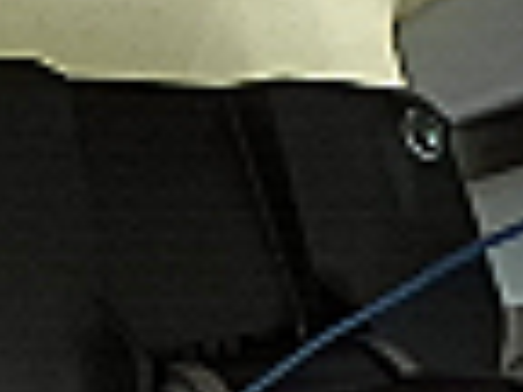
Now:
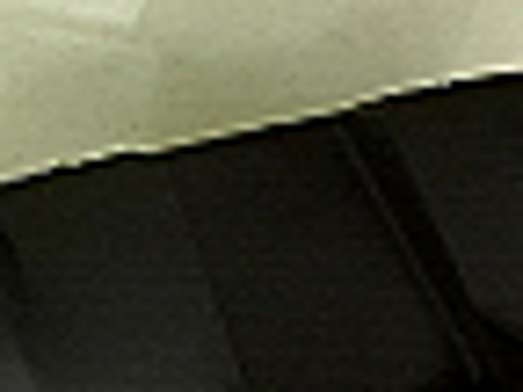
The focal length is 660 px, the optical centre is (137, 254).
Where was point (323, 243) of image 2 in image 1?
[196, 190]
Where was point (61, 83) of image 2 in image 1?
out of view
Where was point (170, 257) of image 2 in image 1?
[57, 163]
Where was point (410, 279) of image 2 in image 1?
[265, 239]
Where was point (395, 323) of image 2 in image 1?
[246, 272]
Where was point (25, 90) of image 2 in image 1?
out of view
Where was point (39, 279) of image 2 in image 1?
out of view
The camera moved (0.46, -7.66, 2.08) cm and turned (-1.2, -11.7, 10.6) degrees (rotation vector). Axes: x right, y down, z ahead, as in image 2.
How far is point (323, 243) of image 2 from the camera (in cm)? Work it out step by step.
Match in image 1: (196, 190)
Lens distortion: small
Without the rotation = (196, 190) rotated by (1.2, 11.7, -10.6) degrees = (321, 150)
Shift in y = 150 - 243 = -93 px
Pixels from centre = 150 - 254 = -104 px
Depth = (focal length * move down - pixels from centre * move ahead) / shift = (660 * (-7.66) - (-104) * 2.08) / (-93) = (-5055.6 - (-216.32)) / (-93) = -4839.28 / (-93) = 52.0 cm
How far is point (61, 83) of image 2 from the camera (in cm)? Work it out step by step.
Match in image 1: out of view, so can't triangulate
Depth ≈ 80.0 cm
